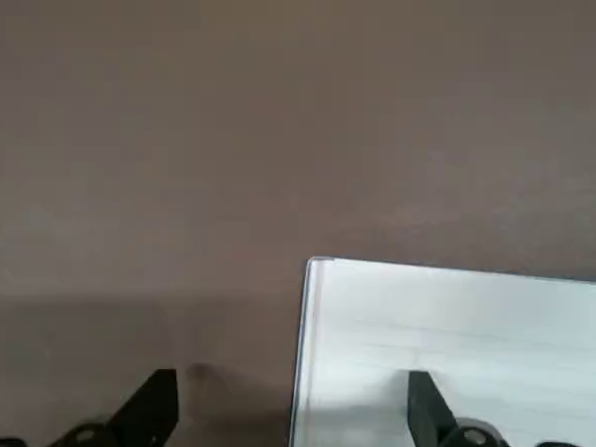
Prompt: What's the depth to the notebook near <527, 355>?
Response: 14.7cm

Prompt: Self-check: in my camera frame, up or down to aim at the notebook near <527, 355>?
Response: Up

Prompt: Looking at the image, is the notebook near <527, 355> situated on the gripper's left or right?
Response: Right

